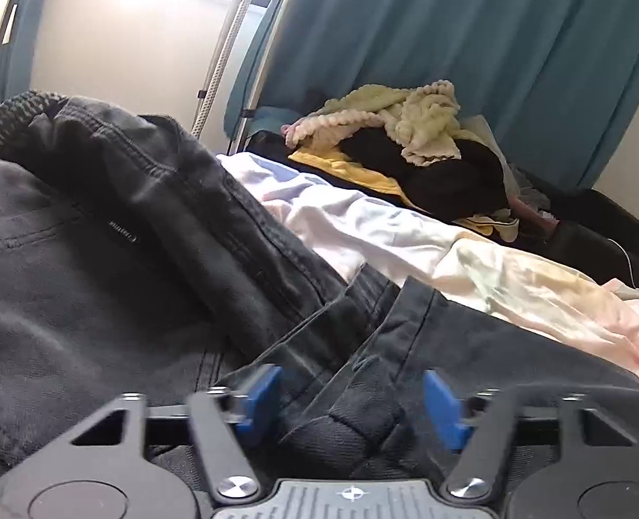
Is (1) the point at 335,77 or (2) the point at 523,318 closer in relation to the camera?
(2) the point at 523,318

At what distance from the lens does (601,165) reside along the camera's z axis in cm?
153.1

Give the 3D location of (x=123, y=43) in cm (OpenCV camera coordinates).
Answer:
(-76.4, -83.5, 120.5)

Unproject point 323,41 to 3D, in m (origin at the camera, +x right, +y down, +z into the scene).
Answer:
(0.002, -0.786, 1.255)

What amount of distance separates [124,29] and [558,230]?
1679 mm

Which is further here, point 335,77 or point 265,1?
point 335,77

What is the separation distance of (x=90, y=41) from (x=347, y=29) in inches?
39.54

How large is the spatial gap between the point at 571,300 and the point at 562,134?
4.581ft

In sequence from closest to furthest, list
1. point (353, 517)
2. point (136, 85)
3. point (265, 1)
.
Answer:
point (353, 517) < point (265, 1) < point (136, 85)

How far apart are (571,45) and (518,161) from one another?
600mm

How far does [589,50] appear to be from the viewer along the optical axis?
1.225 meters

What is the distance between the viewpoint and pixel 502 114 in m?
1.403

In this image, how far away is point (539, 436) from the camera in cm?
7.6

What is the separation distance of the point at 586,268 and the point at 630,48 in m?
1.213

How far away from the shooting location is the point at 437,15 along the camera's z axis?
1203 millimetres

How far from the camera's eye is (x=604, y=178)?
1.541 m

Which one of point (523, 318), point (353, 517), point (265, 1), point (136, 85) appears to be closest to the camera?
point (353, 517)

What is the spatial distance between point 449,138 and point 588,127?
0.944 meters

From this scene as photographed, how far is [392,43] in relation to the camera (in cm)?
126.7

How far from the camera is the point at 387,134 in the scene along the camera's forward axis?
1146mm

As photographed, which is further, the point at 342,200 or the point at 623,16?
the point at 623,16

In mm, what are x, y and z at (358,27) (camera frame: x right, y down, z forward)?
(125, -835, 1229)

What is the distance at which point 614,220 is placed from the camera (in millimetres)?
1355
